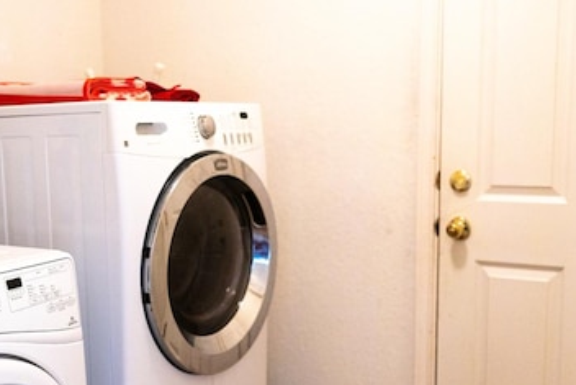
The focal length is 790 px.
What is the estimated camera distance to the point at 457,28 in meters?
2.19

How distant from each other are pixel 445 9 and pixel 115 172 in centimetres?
104

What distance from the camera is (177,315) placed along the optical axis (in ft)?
6.31

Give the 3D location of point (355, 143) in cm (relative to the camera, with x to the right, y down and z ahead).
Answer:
(19, -14, 236)

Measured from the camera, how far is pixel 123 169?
67.4 inches

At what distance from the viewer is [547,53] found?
211 cm

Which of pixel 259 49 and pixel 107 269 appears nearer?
pixel 107 269

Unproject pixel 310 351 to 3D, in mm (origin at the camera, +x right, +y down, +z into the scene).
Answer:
(68, 498, 2474)

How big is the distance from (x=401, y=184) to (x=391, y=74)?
31 cm

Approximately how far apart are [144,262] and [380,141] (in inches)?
34.5

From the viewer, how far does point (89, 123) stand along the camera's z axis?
1731mm

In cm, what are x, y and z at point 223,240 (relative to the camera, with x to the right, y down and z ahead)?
(-17, 13, 211)

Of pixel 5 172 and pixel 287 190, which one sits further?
pixel 287 190

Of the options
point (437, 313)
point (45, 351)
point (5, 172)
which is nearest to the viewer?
point (45, 351)

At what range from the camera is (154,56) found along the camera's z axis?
106 inches

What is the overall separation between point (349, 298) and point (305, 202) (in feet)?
1.06

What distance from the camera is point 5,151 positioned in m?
1.90

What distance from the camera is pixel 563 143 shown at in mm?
2106

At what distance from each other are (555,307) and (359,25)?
3.09ft

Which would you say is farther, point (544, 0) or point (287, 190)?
point (287, 190)

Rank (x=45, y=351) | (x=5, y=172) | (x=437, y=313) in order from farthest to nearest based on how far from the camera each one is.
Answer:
(x=437, y=313)
(x=5, y=172)
(x=45, y=351)

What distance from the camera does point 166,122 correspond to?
1.84m

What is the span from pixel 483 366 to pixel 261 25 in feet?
3.95
